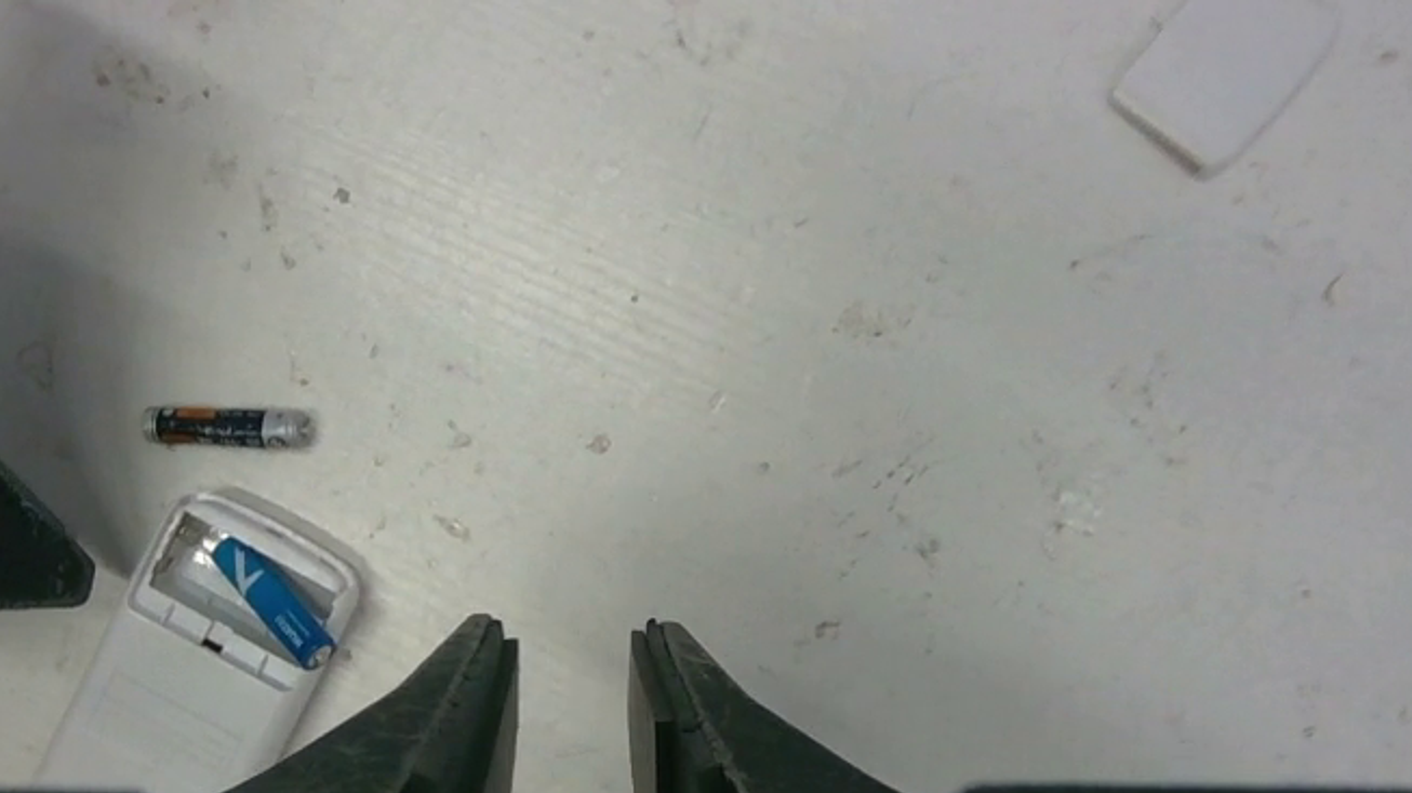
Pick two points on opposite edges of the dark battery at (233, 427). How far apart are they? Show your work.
Actual size ~ 4.3 cm
Edge pixels: (143, 425), (312, 429)
Size in pixels = sqrt((312 - 143)**2 + (429 - 425)**2) = 169 px
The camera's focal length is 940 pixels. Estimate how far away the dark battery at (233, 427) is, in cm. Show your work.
Depth = focal length * actual size / size in pixels = 940 * 4.3 / 169 = 23.9 cm
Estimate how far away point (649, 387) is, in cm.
24.7
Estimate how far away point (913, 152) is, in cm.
24.0
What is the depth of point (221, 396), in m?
0.252
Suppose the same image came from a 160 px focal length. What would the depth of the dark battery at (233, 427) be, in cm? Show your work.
Depth = focal length * actual size / size in pixels = 160 * 4.3 / 169 = 4.1 cm
